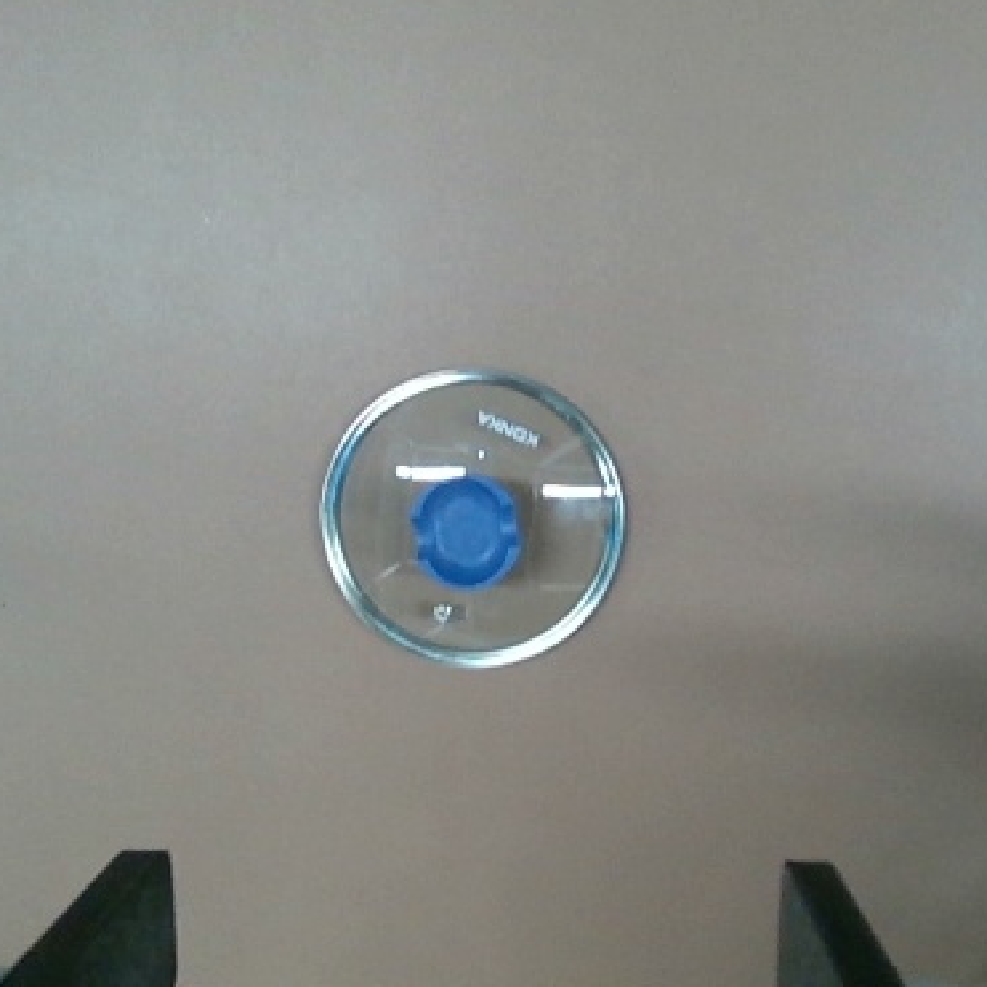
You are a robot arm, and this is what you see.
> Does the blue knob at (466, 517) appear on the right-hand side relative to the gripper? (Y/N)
N
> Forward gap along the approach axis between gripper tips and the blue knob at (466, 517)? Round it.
Approx. 0.38 meters.
